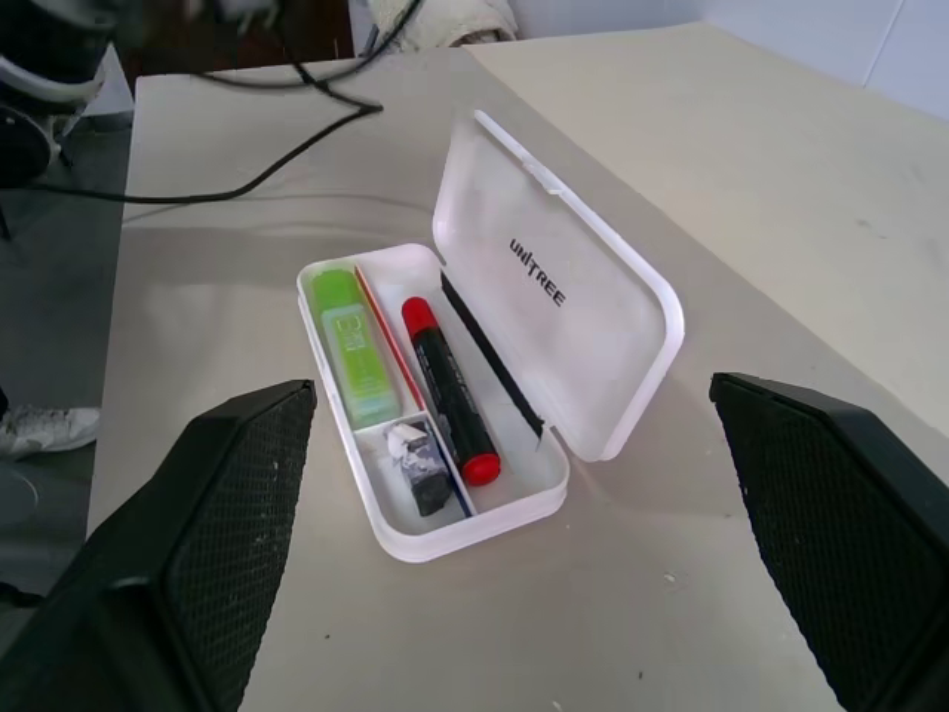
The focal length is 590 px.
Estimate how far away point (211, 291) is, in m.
0.350
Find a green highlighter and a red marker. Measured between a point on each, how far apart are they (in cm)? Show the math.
Green highlighter: at (371, 399), depth: about 27.7 cm
Red marker: at (463, 429), depth: about 26.0 cm
Offset in the image plane: about 4.5 cm
Depth offset = 27.7 - 26.0 = 1.7 cm
Total distance = sqrt(offset in the image plane^2 + depth offset^2) = sqrt(4.5^2 + 1.7^2) = 4.8 cm
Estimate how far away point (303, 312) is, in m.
0.327
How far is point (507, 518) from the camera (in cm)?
23.6
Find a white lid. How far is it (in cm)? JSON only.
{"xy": [582, 319], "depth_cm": 24.8}
